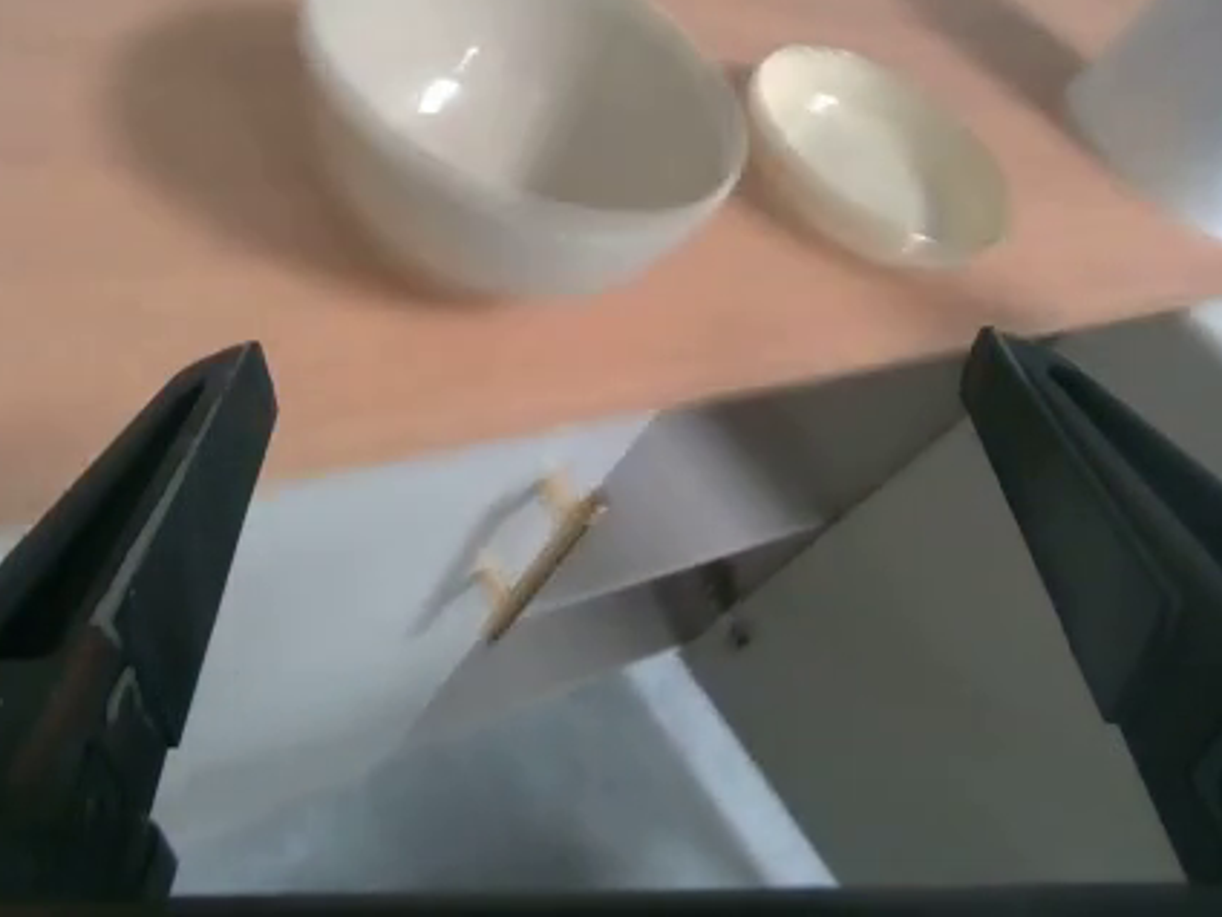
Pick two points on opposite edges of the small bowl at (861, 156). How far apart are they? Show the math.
Physical span ≈ 12.8 cm
Edge pixels: (750, 83), (992, 244)
Apparent span = √((992 - 750)² + (244 - 83)²) = 291 px
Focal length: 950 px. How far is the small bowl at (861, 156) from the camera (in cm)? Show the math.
Distance = focal length · physical span / apparent span = 950 · 12.8 / 291 = 41.8 cm
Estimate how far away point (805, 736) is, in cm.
86.7
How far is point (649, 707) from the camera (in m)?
1.076
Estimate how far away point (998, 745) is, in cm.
70.6
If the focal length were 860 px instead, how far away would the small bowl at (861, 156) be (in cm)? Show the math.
Distance = focal length · physical span / apparent span = 860 · 12.8 / 291 = 37.8 cm
